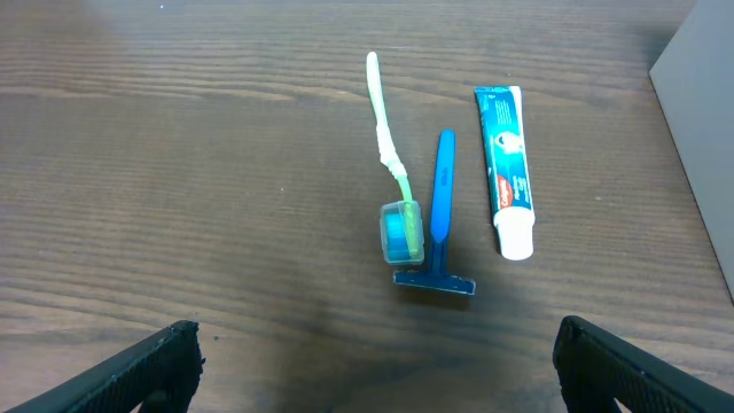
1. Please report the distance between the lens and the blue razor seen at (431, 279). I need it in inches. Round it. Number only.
8
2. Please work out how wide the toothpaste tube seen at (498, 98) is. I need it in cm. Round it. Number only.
2
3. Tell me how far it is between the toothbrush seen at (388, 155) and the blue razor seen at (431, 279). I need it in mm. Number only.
94
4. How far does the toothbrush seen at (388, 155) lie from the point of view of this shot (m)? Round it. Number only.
0.25
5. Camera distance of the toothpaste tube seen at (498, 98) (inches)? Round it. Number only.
10
